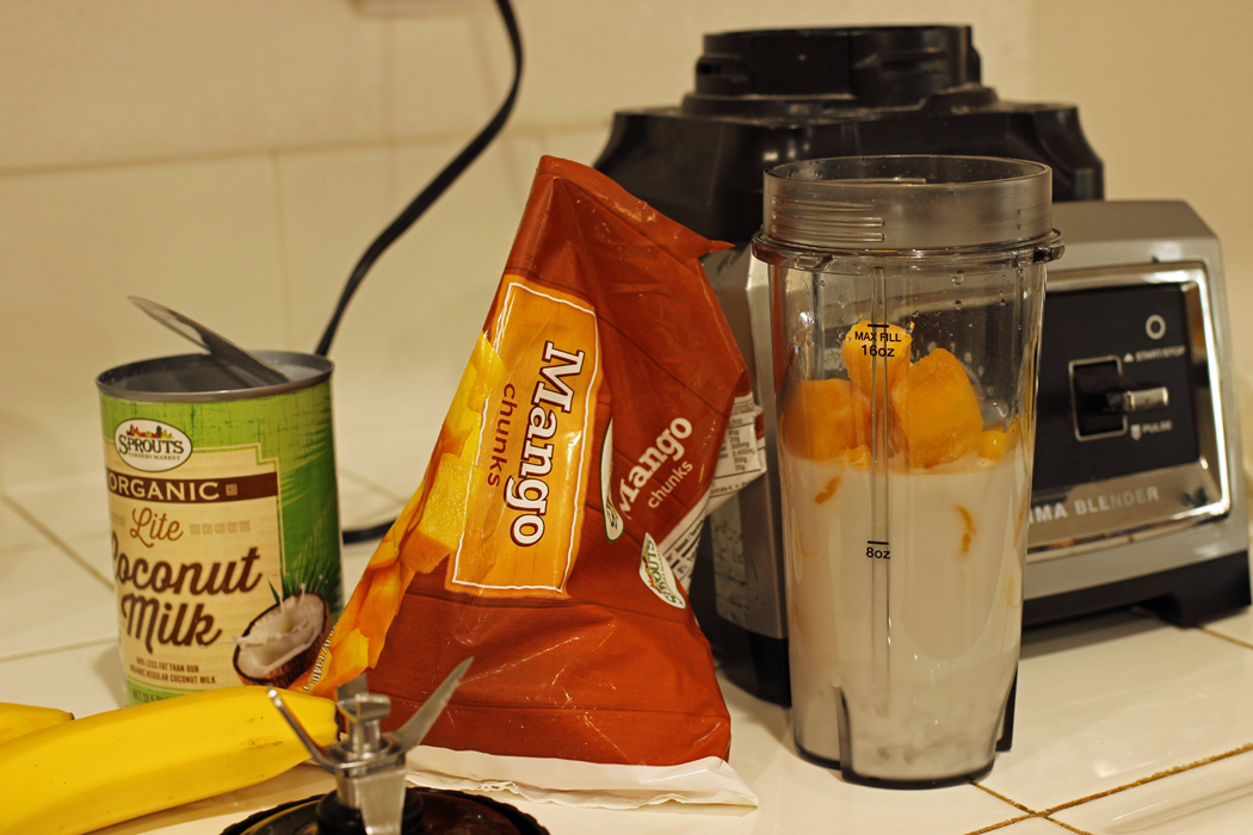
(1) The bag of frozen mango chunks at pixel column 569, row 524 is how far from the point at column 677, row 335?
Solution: Looks like 7.9 centimetres.
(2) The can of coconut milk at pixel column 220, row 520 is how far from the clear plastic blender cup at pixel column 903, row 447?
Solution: Looks like 23.1 centimetres.
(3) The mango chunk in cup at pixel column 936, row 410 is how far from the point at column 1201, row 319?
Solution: Looks like 20.5 centimetres.
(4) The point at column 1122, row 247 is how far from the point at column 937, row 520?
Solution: Looks like 18.5 centimetres.
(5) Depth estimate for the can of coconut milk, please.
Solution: Close to 64.6 centimetres.
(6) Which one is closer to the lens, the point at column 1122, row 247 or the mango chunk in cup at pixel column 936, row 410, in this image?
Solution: The mango chunk in cup at pixel column 936, row 410 is closest.
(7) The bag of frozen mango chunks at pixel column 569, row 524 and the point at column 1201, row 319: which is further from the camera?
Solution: The point at column 1201, row 319 sits farther back.
